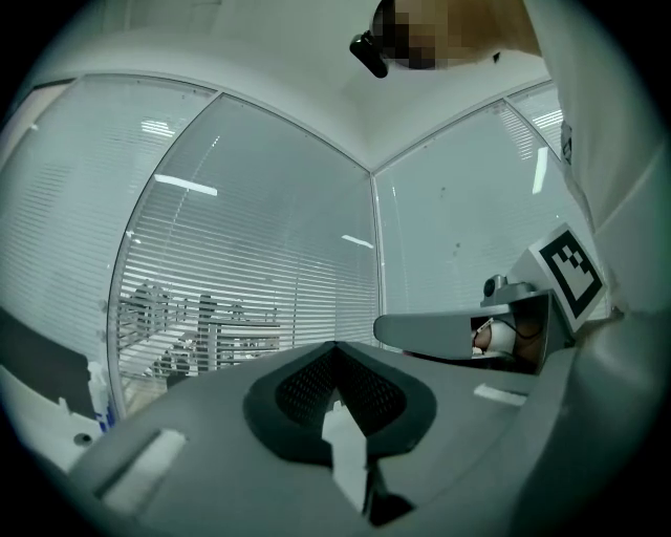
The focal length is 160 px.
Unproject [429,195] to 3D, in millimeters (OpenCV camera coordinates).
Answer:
(552, -416, 812)

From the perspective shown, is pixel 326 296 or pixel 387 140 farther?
pixel 387 140

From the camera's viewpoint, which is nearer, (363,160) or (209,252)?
(209,252)

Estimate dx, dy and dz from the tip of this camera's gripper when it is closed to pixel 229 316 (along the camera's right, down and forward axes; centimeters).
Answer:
(-35.7, 11.2, 33.7)

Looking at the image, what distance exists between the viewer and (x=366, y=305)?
2.817 feet

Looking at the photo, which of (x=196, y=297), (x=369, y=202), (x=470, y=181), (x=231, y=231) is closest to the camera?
(x=196, y=297)

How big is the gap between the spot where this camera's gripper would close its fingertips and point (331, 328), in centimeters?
62.4

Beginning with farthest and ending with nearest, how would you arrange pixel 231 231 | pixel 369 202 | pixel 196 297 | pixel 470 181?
pixel 369 202 > pixel 470 181 > pixel 231 231 > pixel 196 297

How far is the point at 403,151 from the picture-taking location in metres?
0.958

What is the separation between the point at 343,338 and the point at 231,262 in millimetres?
582

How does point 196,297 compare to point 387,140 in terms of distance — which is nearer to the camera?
point 196,297

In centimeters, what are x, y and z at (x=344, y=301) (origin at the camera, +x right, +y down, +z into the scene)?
(4.2, 17.6, 76.5)

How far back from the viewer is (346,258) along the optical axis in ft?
2.720

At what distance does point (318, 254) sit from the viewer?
2.370 ft

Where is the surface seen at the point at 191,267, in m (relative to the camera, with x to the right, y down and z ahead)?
(-0.459, 0.007, 0.399)

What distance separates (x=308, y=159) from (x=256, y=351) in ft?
3.177

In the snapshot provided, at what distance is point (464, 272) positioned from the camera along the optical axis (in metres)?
0.624

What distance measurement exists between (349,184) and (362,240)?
40.1 cm

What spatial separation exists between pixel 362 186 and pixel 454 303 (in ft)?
3.122

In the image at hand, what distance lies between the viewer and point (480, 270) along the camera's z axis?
0.568 m

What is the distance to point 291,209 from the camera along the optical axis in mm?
678

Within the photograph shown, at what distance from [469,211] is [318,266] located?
0.802 meters

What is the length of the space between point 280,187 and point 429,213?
0.802 meters

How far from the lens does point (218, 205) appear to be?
481 millimetres

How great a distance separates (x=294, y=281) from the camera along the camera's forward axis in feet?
2.040

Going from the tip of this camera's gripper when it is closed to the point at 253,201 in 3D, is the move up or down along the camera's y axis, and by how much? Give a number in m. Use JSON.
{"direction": "up", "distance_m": 0.311}

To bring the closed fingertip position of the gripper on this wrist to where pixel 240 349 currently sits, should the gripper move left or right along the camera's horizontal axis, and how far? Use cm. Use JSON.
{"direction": "left", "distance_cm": 32.4}
